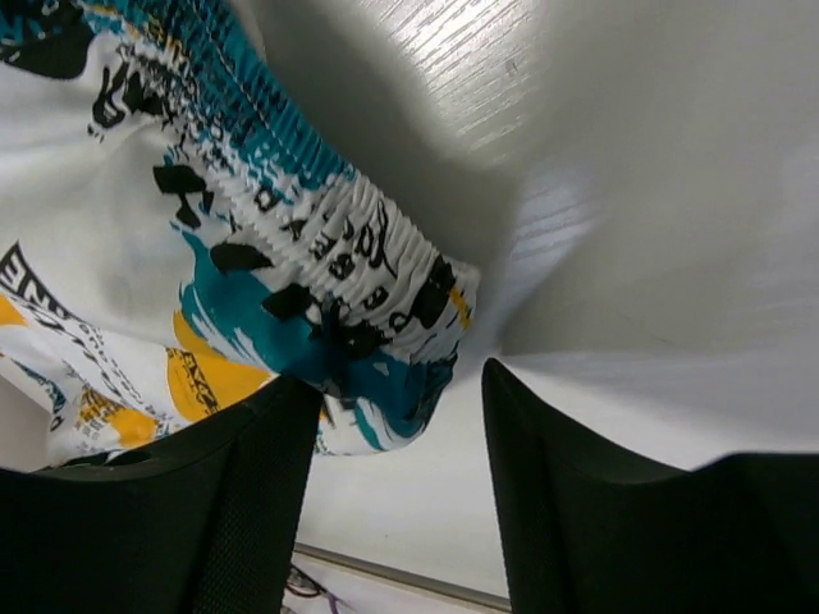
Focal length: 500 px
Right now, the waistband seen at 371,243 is 5.4 centimetres from the gripper tips.
